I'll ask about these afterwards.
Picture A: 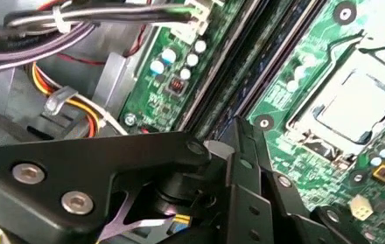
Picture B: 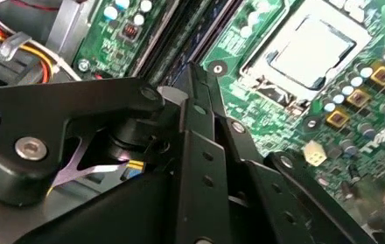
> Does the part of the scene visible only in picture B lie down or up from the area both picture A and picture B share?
Down
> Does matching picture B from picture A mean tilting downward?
Yes
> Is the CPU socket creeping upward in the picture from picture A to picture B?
Yes
